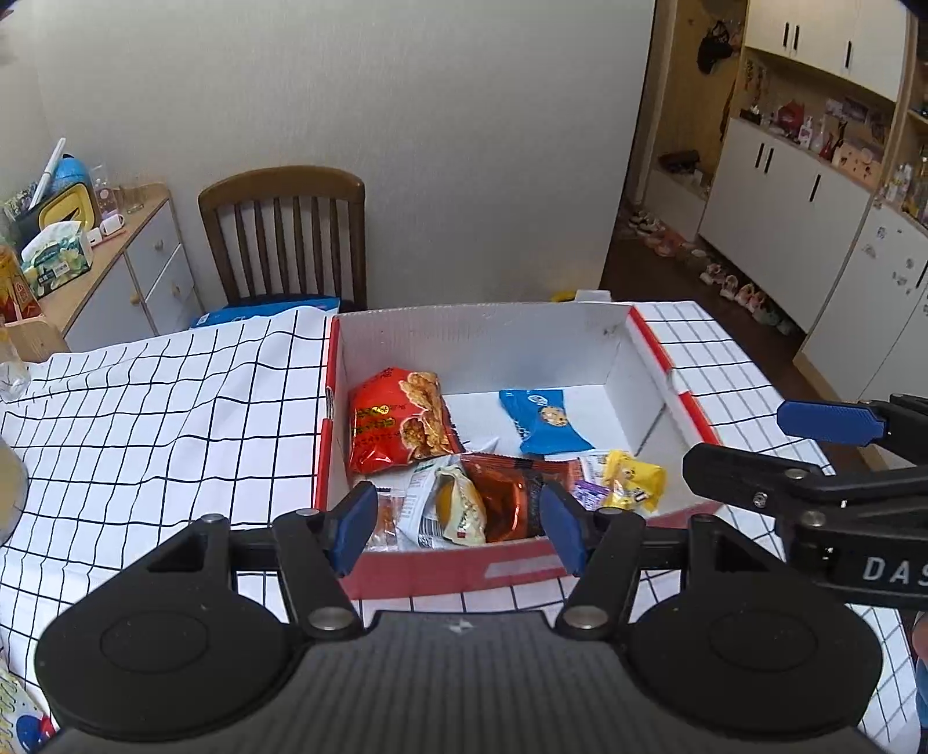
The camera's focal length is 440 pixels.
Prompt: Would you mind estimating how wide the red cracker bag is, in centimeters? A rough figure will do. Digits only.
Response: 8

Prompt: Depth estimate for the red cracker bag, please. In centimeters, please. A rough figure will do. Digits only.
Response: 35

